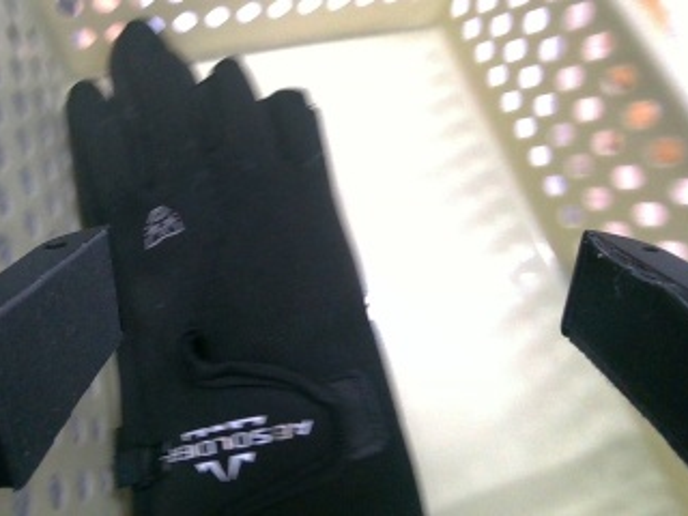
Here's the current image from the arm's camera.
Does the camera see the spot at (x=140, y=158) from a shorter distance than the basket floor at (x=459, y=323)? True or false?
True
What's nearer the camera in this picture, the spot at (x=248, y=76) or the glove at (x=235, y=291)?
I'd say the glove at (x=235, y=291).
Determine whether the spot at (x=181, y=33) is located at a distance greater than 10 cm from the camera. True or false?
True
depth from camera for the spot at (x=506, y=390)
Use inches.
The camera is 7.4 in from the spot at (x=506, y=390).
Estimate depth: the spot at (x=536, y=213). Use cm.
About 22.0 cm from the camera.
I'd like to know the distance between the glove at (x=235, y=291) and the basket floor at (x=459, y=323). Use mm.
Best guess: 93 mm.
